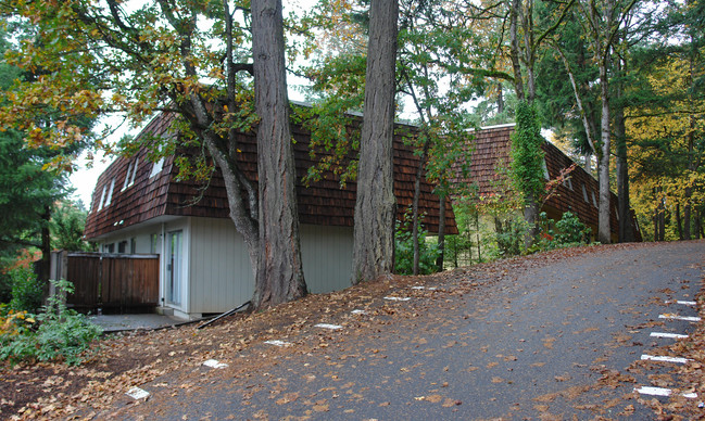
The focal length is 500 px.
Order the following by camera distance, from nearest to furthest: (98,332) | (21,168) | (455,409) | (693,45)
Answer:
1. (455,409)
2. (98,332)
3. (21,168)
4. (693,45)

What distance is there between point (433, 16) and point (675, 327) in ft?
35.6

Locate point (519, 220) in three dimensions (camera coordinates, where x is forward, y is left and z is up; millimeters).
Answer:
(13523, -4515, -279)

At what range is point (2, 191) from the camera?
599 inches

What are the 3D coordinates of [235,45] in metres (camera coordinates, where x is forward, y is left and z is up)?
(11.38, 2.66, 3.76)

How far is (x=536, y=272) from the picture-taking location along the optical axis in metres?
8.41

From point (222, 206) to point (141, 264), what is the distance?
3734 millimetres

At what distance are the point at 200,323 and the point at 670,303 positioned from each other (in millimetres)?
7694

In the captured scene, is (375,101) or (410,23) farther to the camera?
(410,23)

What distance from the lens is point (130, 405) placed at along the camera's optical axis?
449 cm

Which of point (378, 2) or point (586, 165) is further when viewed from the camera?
point (586, 165)

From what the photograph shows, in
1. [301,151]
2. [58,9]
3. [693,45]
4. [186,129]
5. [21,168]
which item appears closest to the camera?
[58,9]

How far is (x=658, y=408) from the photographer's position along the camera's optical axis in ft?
10.6

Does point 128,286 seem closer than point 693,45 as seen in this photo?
Yes

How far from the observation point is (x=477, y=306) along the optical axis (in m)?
6.48

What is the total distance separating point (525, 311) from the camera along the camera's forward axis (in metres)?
6.02

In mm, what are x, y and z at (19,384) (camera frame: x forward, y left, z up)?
(5492, 3656, -1911)

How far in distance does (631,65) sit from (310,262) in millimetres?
17805

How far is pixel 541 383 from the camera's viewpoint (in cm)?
383

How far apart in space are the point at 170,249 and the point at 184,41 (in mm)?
5661

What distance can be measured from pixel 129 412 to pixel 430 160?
832 cm

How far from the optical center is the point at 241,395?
423 cm

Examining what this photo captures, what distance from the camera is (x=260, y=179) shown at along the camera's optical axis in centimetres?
875
